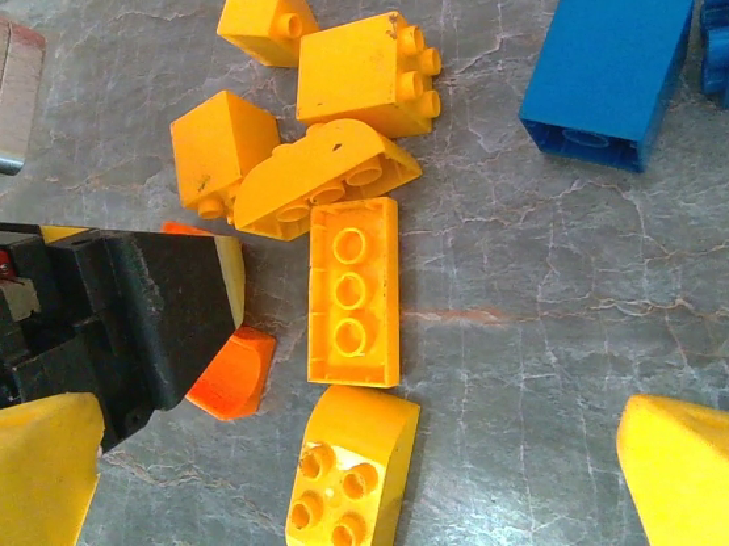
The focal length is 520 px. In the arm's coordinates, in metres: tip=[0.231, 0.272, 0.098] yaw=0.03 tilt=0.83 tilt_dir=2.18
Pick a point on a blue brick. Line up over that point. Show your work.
Blue brick: pixel (604, 79)
Where the gripper would land: (496, 384)
Offset right in the picture ≈ 0.042 m
Offset up in the picture ≈ 0.079 m
Picture right, in the arm's axes = (cos(yaw), sin(yaw)) = (cos(0.03), sin(0.03)) = (1.000, 0.030)
Picture up, in the arm's axes = (-sin(yaw), cos(yaw)) = (-0.030, 1.000)
Move = offset right × picture right + offset up × picture up = 0.042 × (1.000, 0.030) + 0.079 × (-0.030, 1.000) = (0.040, 0.080) m
Target = tip + move = (0.231, 0.272) + (0.040, 0.080) = (0.271, 0.352) m
Distance to move = √(0.040² + 0.080²) = 0.089 m
Lined up before moving (within 0.02 m)? 0.089 ≥ 0.02, so no
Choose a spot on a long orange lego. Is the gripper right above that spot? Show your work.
Long orange lego: pixel (352, 297)
Where the gripper would land: (496, 384)
Offset right in the picture ≈ -0.047 m
Offset up in the picture ≈ 0.029 m
Picture right, in the arm's axes = (cos(yaw), sin(yaw)) = (cos(0.03), sin(0.03)) = (1.000, 0.030)
Picture up, in the arm's axes = (-sin(yaw), cos(yaw)) = (-0.030, 1.000)
Move = offset right × picture right + offset up × picture up = -0.047 × (1.000, 0.030) + 0.029 × (-0.030, 1.000) = (-0.048, 0.028) m
Target = tip + move = (0.231, 0.272) + (-0.048, 0.028) = (0.183, 0.300) m
Distance to move = √((-0.048)² + 0.028²) = 0.056 m
Lined up (within 0.02 m)? 0.056 ≥ 0.02, so no
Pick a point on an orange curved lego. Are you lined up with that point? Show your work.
Orange curved lego: pixel (342, 162)
Where the gripper would land: (496, 384)
Offset right in the picture ≈ -0.036 m
Offset up in the picture ≈ 0.071 m
Picture right, in the arm's axes = (cos(yaw), sin(yaw)) = (cos(0.03), sin(0.03)) = (1.000, 0.030)
Picture up, in the arm's axes = (-sin(yaw), cos(yaw)) = (-0.030, 1.000)
Move = offset right × picture right + offset up × picture up = -0.036 × (1.000, 0.030) + 0.071 × (-0.030, 1.000) = (-0.038, 0.070) m
Target = tip + move = (0.231, 0.272) + (-0.038, 0.070) = (0.193, 0.342) m
Distance to move = √((-0.038)² + 0.070²) = 0.080 m
Lined up (within 0.02 m)? 0.080 ≥ 0.02, so no
